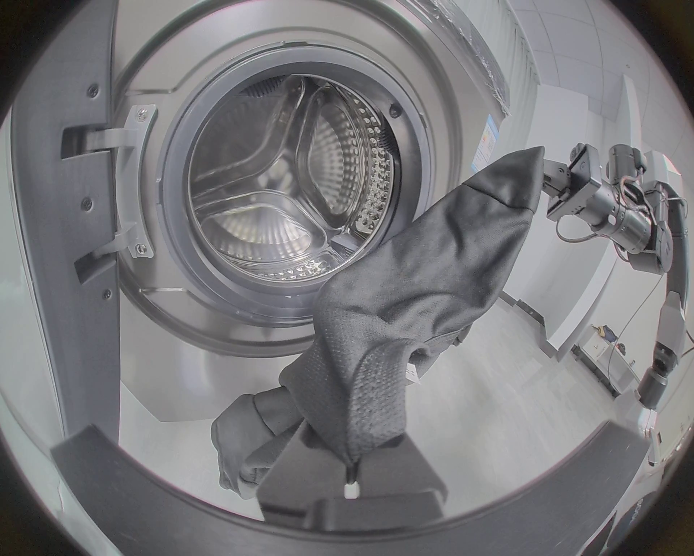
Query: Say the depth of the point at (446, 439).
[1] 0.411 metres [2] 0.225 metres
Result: 1
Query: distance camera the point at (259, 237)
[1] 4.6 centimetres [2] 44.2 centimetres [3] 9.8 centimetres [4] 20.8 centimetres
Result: 2
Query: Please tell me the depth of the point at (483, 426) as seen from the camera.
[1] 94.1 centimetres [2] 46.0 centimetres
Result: 2
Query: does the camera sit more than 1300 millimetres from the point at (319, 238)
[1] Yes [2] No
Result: 2
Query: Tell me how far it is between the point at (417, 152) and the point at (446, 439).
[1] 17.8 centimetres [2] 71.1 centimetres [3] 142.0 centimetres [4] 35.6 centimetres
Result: 2
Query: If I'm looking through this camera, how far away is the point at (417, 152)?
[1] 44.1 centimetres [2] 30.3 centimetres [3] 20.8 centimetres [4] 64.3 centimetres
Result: 3
